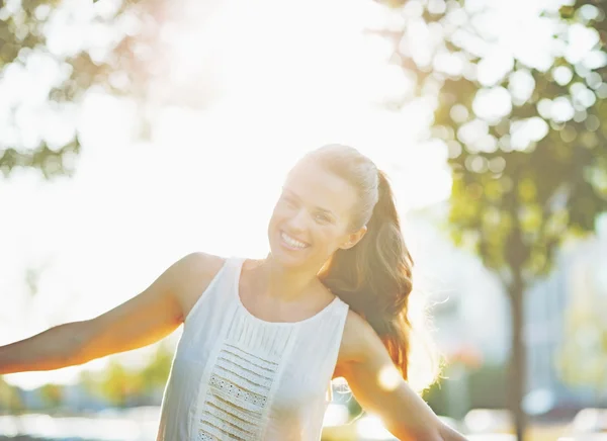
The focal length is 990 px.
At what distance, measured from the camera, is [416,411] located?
3559 millimetres

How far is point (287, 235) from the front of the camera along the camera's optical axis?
10.7 ft

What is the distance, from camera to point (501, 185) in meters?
10.2

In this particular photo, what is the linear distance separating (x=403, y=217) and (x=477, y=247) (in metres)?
9.20

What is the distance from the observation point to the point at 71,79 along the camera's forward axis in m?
6.21

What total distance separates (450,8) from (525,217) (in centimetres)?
667

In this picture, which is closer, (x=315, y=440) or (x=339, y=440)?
(x=315, y=440)

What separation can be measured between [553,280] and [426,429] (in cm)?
6315

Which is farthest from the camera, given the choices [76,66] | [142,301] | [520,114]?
[520,114]

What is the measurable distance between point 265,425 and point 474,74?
5159mm

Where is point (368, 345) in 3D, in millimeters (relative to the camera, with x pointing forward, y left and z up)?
(3547, -235, -450)

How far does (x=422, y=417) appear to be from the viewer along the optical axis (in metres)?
3.55

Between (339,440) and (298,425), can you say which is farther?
(339,440)

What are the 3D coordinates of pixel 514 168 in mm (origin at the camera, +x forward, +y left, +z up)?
(9102, -1948, 481)

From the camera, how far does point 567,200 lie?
9.47 meters

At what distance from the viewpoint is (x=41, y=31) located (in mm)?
5809

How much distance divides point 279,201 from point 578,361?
156ft

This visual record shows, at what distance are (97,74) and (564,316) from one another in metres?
54.5

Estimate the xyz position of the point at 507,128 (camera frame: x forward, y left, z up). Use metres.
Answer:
(8.71, -1.80, 0.81)

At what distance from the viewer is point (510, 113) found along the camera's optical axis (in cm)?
810

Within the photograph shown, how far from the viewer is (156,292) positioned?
3.35 metres

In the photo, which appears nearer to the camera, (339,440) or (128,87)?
(128,87)

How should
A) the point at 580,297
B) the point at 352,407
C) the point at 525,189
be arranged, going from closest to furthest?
1. the point at 525,189
2. the point at 352,407
3. the point at 580,297
